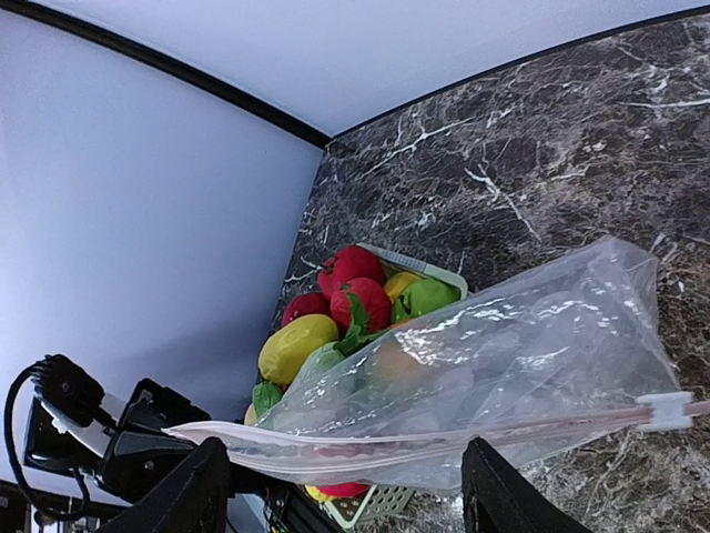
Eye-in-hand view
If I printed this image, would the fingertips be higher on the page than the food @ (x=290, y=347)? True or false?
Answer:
false
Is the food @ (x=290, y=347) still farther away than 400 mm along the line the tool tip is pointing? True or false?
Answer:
false
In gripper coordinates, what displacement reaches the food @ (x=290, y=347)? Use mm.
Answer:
57 mm left, 147 mm down, 242 mm forward
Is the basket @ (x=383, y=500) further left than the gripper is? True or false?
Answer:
false
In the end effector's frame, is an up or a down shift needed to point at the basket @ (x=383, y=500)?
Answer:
down
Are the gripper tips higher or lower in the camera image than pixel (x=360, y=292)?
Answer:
lower
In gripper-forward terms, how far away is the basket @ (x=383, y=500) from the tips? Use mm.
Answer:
approximately 151 mm
